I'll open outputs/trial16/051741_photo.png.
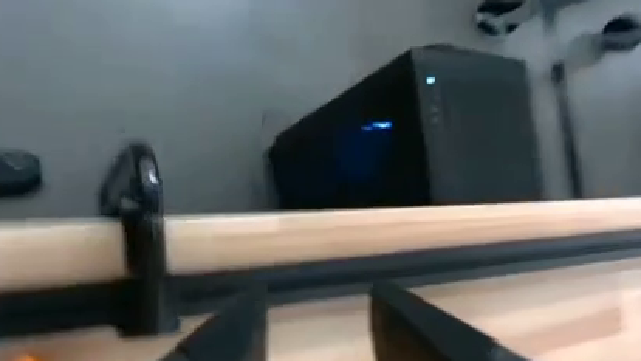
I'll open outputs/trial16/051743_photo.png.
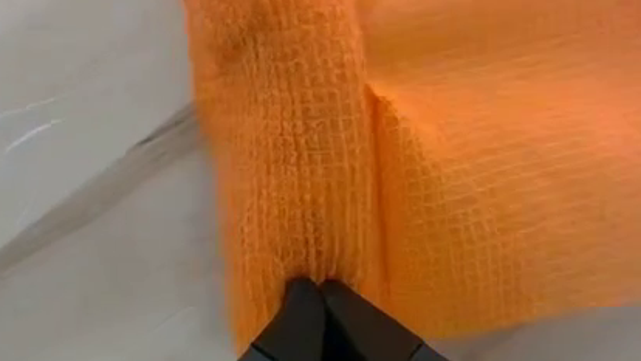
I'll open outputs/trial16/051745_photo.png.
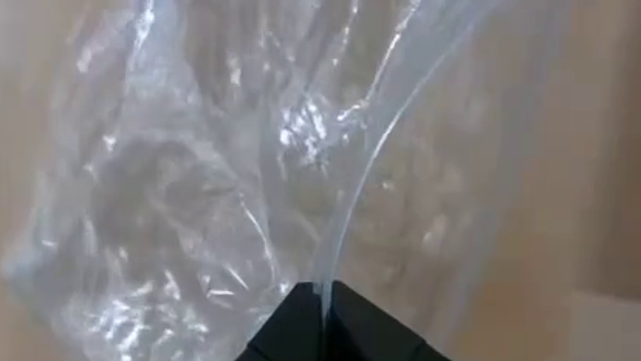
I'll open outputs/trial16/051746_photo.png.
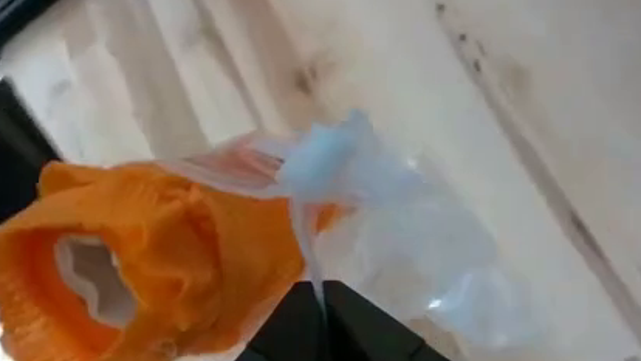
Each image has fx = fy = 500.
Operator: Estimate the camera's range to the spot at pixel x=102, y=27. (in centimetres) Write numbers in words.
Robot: Forty-two centimetres
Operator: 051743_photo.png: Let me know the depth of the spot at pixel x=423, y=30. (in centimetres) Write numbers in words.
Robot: Thirteen centimetres
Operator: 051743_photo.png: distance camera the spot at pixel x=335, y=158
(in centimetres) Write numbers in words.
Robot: Eleven centimetres
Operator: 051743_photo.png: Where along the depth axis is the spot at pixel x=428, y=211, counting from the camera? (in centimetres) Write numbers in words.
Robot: Twelve centimetres
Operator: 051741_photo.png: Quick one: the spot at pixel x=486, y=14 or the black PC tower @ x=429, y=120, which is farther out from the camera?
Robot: The spot at pixel x=486, y=14
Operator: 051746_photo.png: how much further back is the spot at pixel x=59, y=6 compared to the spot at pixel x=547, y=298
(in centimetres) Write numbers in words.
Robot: Eighteen centimetres
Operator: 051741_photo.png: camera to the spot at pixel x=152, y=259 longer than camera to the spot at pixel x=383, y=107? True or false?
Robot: False
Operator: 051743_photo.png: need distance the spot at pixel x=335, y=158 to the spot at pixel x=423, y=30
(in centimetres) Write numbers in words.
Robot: Four centimetres
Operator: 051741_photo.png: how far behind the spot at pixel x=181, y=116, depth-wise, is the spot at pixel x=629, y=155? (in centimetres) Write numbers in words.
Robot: Sixty-four centimetres
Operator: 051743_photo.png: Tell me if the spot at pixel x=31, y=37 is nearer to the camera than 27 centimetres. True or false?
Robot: True
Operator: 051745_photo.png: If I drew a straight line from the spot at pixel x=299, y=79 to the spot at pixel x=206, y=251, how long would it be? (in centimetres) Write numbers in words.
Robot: Seven centimetres
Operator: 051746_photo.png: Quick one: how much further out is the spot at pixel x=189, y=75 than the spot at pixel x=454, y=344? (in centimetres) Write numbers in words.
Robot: Ten centimetres
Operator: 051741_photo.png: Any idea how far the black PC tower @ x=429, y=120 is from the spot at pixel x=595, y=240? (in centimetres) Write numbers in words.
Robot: Thirty-nine centimetres
